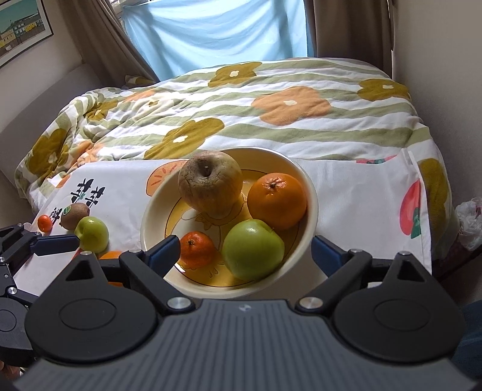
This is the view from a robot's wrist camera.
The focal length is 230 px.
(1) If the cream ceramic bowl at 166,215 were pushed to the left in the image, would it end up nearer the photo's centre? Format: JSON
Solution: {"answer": "no"}
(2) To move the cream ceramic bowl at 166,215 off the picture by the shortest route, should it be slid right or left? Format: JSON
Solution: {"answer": "left"}
